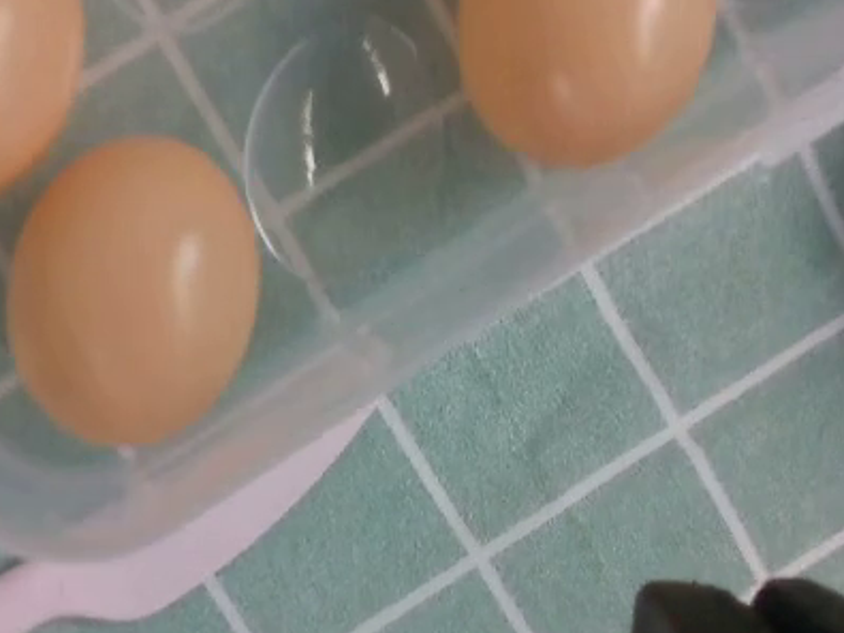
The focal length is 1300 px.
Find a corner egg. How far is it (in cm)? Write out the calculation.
Position in the image: (131, 291)
Endpoints: (110, 444), (157, 137)
Size in the image = √((157 - 110)² + (444 - 137)²) = 311 px
Actual size ≈ 5.1 cm
Distance from the camera = focal length · actual size / size in the image = 1300 · 5.1 / 311 = 21.3 cm
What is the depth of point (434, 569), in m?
0.267
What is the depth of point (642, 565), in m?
0.268
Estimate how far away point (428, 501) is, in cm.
26.5
